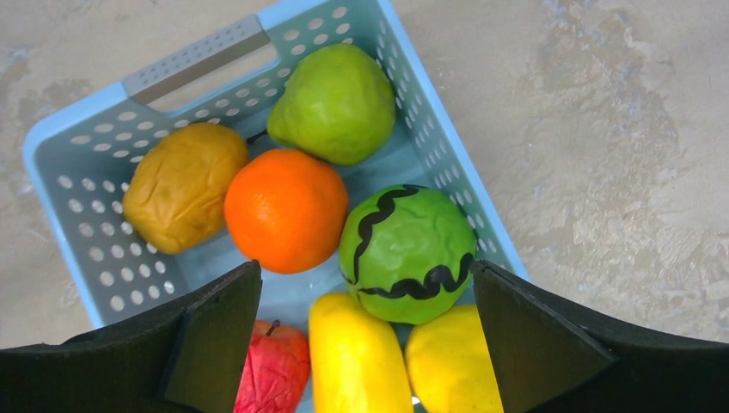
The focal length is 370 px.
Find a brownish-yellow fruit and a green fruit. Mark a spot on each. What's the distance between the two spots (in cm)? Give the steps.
Brownish-yellow fruit: at (188, 168), depth ≈ 22.0 cm
Green fruit: at (333, 112), depth ≈ 20.4 cm
Difference in the image plane ≈ 9.2 cm
Depth difference = 22.0 - 20.4 = 1.6 cm
Total distance = √(difference in the image plane² + depth difference²) = √(9.2² + 1.6²) = 9.3 cm
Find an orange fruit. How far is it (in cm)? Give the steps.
Pixel: (287, 201)
Edges: (268, 269), (301, 150)
Size in the image = √((301 - 268)² + (269 - 150)²) = 123 px
Real size ≈ 7.1 cm
Depth = focal length · real size / size in the image = 370 · 7.1 / 123 = 21.4 cm
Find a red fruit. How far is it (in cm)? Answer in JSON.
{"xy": [277, 369], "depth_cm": 21.3}
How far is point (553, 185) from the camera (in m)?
0.270
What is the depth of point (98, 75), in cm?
28.2
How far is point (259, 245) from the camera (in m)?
0.208
